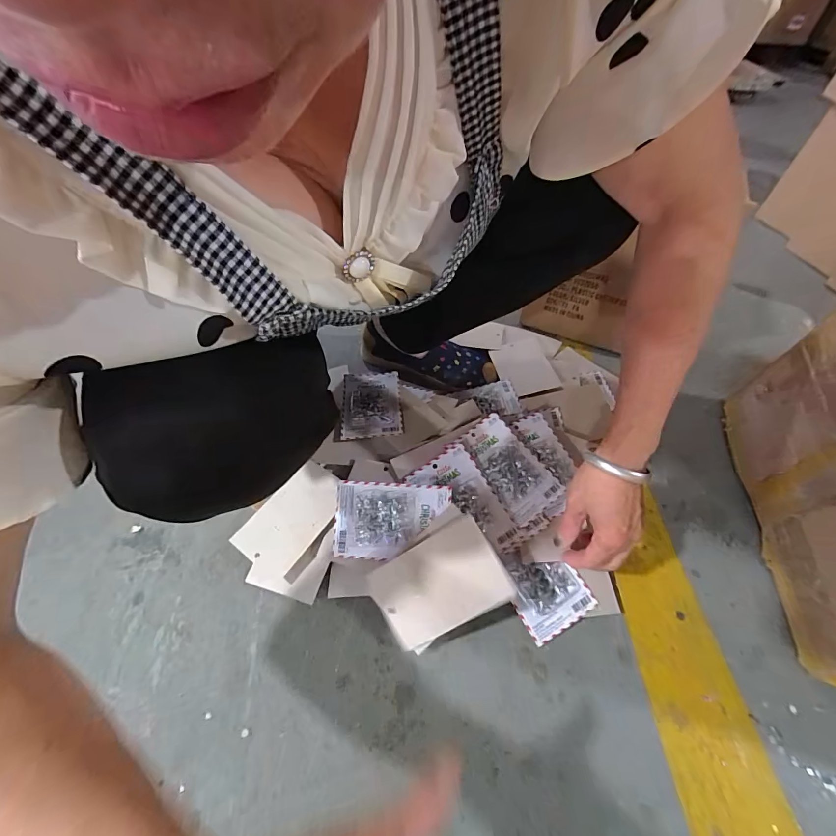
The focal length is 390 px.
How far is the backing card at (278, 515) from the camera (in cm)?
44.2
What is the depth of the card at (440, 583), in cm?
37.4
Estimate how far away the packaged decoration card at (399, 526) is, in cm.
41.4
